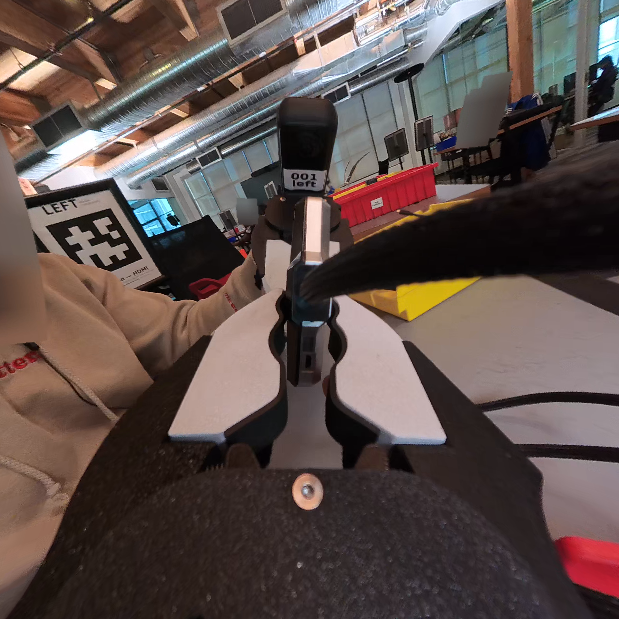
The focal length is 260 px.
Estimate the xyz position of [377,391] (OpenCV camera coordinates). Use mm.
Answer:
(20, 24, 75)

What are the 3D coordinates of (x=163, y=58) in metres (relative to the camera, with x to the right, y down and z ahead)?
(-1.659, -2.851, 2.953)

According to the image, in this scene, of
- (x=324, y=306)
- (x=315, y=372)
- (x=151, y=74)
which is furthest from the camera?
(x=151, y=74)

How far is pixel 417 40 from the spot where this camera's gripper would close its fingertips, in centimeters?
722.1

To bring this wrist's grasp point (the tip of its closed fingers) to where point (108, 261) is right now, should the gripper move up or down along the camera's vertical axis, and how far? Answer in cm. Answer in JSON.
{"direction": "up", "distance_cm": 12.7}

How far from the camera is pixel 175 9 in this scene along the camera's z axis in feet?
8.948

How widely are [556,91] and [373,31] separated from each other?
3.225 metres

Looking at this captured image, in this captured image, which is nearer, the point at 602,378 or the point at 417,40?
the point at 602,378

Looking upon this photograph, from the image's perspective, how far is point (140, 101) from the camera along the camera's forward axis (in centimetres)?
316.9

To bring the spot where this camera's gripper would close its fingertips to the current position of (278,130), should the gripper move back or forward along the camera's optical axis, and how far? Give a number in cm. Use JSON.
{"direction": "forward", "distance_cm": 4.7}

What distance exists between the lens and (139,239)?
77.6cm

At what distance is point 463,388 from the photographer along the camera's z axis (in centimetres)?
26.4

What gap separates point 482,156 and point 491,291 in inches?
169.64

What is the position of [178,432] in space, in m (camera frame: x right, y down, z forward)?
(-0.032, 0.030, 0.063)

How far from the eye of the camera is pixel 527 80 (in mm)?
3212

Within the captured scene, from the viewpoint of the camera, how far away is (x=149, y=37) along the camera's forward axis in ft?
10.808

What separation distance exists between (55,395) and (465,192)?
100.5 cm

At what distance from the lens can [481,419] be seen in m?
0.068

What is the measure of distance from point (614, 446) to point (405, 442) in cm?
23.0

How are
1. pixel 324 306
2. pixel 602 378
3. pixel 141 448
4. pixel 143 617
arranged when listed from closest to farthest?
pixel 143 617 < pixel 141 448 < pixel 324 306 < pixel 602 378

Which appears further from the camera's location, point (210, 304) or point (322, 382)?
point (210, 304)

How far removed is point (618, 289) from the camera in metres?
0.304

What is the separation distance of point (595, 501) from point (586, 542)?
132mm

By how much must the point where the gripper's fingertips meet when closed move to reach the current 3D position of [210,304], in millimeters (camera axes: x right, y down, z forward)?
(-158, 0, 271)

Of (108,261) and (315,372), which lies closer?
(315,372)

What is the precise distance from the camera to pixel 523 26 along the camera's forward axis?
3.046 metres

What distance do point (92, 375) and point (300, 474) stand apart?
39.0 centimetres
